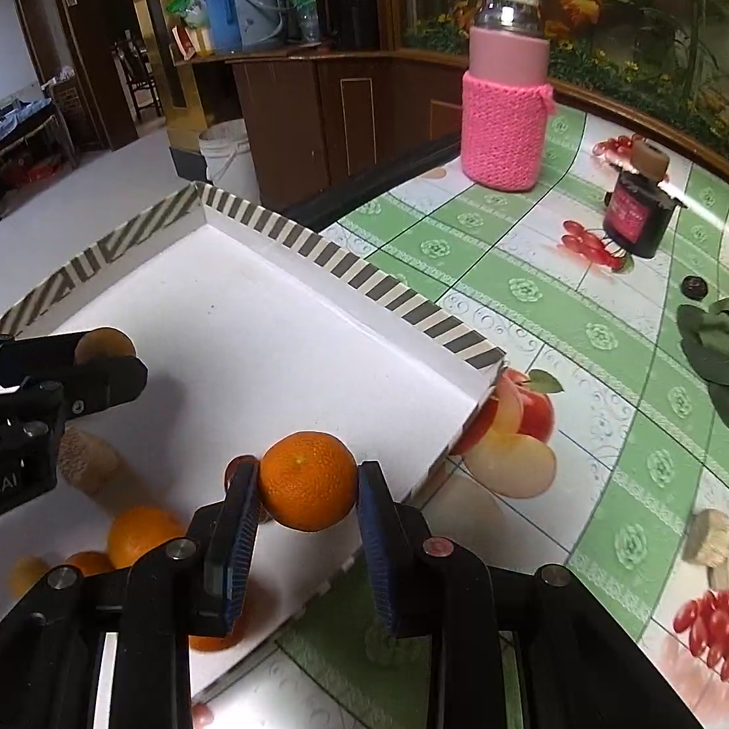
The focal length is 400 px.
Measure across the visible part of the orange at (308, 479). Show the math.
True span ≈ 3.0 cm
Edge pixels: (308, 431), (308, 531)
Span in pixels = 531 - 431 = 100 px
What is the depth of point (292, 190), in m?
1.51
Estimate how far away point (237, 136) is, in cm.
156.5
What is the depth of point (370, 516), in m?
0.09
